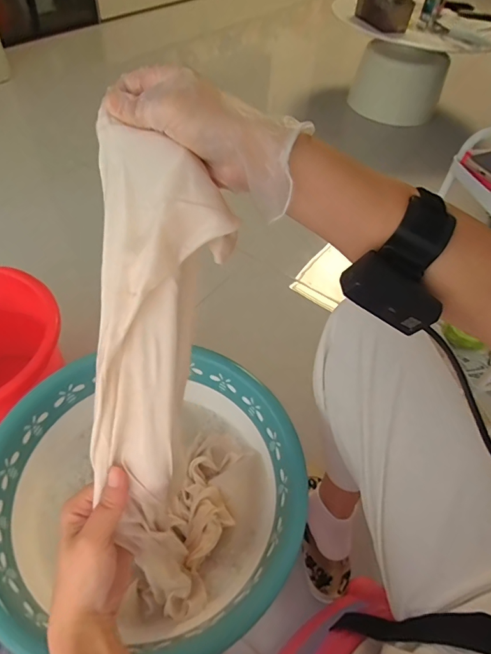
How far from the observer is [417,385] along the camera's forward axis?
45.2cm

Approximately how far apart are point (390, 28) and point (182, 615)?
1.916 m

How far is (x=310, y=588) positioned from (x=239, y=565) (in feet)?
0.971

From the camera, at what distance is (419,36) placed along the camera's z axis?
1.665 meters

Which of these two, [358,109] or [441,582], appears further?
[358,109]

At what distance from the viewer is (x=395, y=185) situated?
283 mm

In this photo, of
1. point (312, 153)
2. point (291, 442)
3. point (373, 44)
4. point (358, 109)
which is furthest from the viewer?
point (358, 109)

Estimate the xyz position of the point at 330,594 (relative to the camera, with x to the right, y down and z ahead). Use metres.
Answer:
(0.147, 0.460, 0.703)

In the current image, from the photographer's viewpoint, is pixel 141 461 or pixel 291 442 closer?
pixel 141 461

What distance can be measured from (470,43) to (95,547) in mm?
2024

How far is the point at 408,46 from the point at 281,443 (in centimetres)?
176.9

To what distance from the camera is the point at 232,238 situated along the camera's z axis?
310 mm

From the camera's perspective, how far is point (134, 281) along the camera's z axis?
288 millimetres

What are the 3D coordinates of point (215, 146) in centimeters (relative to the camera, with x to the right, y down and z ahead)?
(-1.9, -11.7, 26.5)

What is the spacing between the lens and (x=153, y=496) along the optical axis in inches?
12.87

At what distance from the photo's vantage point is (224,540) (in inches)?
19.98

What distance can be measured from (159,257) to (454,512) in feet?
1.327

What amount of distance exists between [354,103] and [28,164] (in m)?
1.566

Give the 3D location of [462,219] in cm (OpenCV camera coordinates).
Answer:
(15.5, -7.7, 29.1)

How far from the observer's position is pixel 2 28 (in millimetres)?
2161

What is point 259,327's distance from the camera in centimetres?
108.7

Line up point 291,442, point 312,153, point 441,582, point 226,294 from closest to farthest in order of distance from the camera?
point 312,153, point 441,582, point 291,442, point 226,294

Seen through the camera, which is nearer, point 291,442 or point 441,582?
point 441,582
